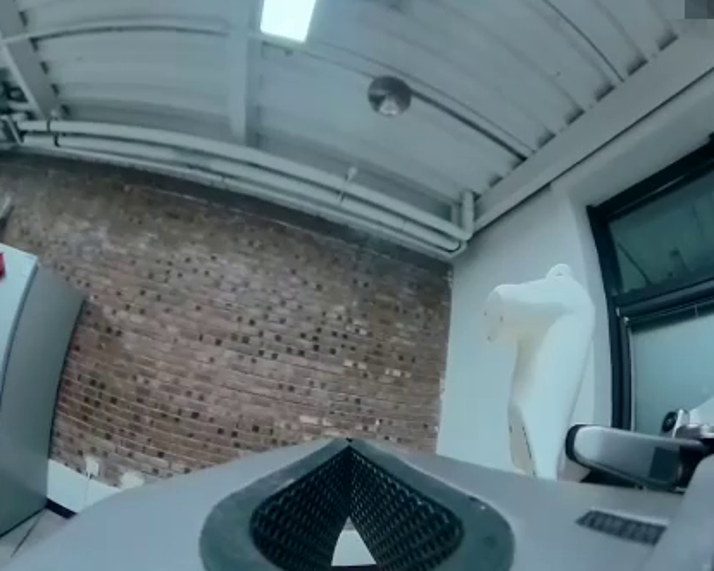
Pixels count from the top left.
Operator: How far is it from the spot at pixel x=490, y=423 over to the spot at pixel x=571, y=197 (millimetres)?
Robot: Roughly 1457 millimetres.
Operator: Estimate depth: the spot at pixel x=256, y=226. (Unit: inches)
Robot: Roughly 68.7 inches from the viewpoint.
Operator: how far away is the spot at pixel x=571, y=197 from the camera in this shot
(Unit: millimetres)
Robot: I'd say 1309 millimetres.
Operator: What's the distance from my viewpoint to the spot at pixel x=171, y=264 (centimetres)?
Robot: Looks like 145.9 centimetres.
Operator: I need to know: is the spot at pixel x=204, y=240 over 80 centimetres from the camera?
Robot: yes
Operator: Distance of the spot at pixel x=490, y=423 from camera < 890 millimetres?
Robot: no
